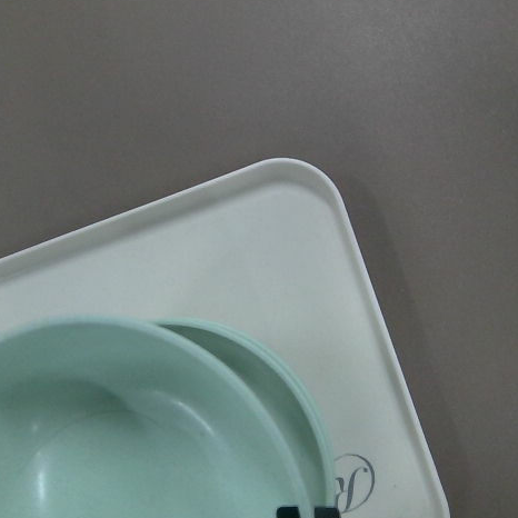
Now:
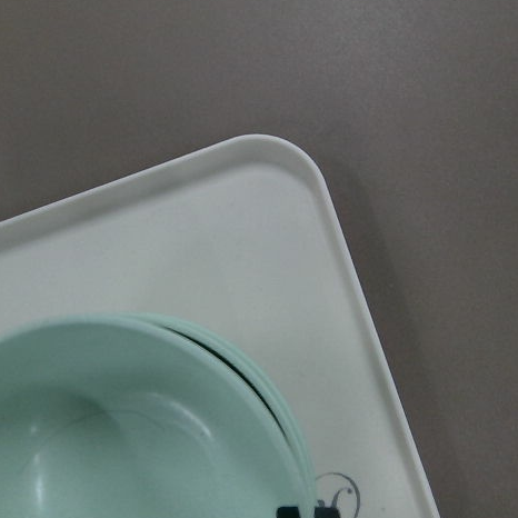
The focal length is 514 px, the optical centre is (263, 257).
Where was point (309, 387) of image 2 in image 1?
[329, 379]
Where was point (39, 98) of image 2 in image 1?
[89, 125]
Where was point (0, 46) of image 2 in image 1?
[54, 79]
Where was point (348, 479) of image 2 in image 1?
[364, 460]
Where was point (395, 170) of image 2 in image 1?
[405, 187]
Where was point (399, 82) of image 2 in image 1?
[409, 107]
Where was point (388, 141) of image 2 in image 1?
[399, 161]
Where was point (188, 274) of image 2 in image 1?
[222, 280]
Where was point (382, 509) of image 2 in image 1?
[394, 486]
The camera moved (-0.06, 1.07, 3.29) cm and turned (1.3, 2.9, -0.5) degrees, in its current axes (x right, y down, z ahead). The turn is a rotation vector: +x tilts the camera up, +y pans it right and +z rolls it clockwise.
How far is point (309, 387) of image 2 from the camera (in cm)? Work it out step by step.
In image 1: (329, 379)
Lens distortion: small
Without the rotation = (329, 379) rotated by (-1.3, -2.9, 0.5) degrees = (302, 391)
Parallax in x = 302 − 309 = -7 px, too small to triangulate
Depth ≈ 23.4 cm
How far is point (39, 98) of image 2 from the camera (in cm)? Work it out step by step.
In image 1: (89, 125)
Lens distortion: small
Without the rotation = (89, 125) rotated by (-1.3, -2.9, 0.5) degrees = (62, 133)
Parallax in y = 133 − 98 = 35 px
Pixels from centre = 133 − 257 = -124 px
Depth = (focal length × move down − pixels from centre × move ahead) / parallax = (514 × 1.07 − (-124) × 3.29) / 35 = (549.98 − (-407.96)) / 35 = 957.94 / 35 = 27.4 cm
